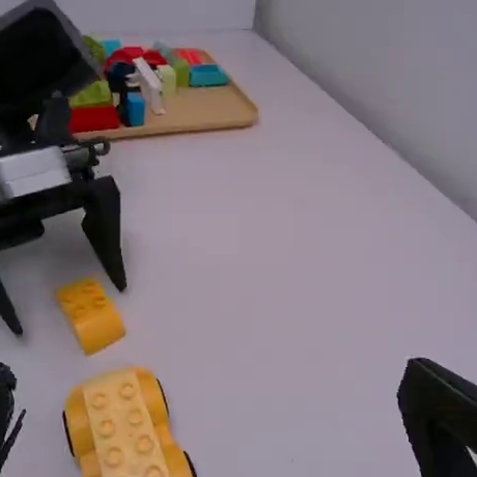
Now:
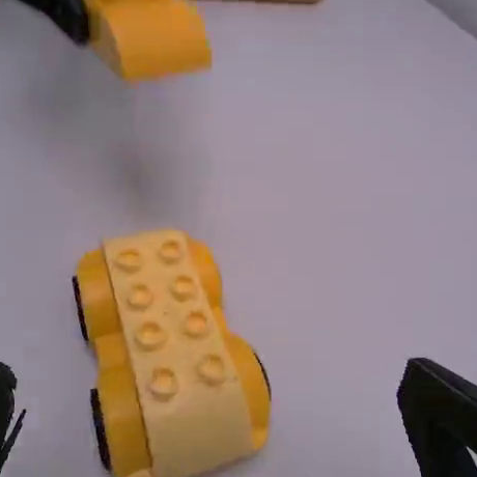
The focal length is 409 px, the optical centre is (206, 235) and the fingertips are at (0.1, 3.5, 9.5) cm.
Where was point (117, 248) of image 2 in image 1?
[91, 392]
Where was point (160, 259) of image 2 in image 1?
[120, 398]
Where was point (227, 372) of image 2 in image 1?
out of view
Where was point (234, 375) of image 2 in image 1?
out of view
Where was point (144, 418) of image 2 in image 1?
out of view
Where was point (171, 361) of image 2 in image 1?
[127, 473]
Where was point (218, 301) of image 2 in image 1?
[164, 418]
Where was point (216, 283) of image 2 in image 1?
[160, 405]
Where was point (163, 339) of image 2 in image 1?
[122, 458]
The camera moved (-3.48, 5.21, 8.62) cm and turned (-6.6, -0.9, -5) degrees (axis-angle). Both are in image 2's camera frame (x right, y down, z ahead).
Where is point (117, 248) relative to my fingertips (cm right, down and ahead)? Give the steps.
Match in image 1: (91, 392)
Lens distortion: small
Corrected for the turn = (91, 392) rotated by (6.6, 0.9, 5) degrees = (91, 330)
Shift in y = 330 - 248 = 82 px
Pixels from centre = 330 - 235 = 95 px
Depth = (focal length × move down - pixels from centre × move ahead) / shift = (409 × 5.21 - 95 × 8.62) / 82 = (2130.89 - 818.9) / 82 = 1311.99 / 82 = 16.0 cm
Right of the camera = (x - centre x) × depth / focal length = (117 - 206) × 16.0 / 409 = -3.5 cm
Down from the camera = (y - centre y) × depth / focal length = (248 - 235) × 16.0 / 409 = 0.5 cm
From the fingertips = (right, down, depth) - fingertips = (-3.5, 0.5, 16.0) - (0.1, 3.5, 9.5) = (-3.6, -3.0, 6.5) cm
If I closed now, would that point be between the fingertips? no
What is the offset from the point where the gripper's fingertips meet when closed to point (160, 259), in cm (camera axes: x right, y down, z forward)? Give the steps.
Match in image 1: (120, 398)
Lens distortion: small
Corrected for the turn = (120, 398) rotated by (6.6, 0.9, 5) degrees = (118, 338)
Shift in y = 338 - 259 = 79 px
Pixels from centre = 338 - 235 = 103 px
Depth = (focal length × move down - pixels from centre × move ahead) / shift = (409 × 5.21 - 103 × 8.62) / 79 = (2130.89 - 887.86) / 79 = 1243.03 / 79 = 15.7 cm
Right of the camera = (x - centre x) × depth / focal length = (160 - 206) × 15.7 / 409 = -1.8 cm
Down from the camera = (y - centre y) × depth / focal length = (259 - 235) × 15.7 / 409 = 0.9 cm
From the fingertips = (right, down, depth) - fingertips = (-1.8, 0.9, 15.7) - (0.1, 3.5, 9.5) = (-1.9, -2.6, 6.2) cm
If I closed now, would that point be between the fingertips? no
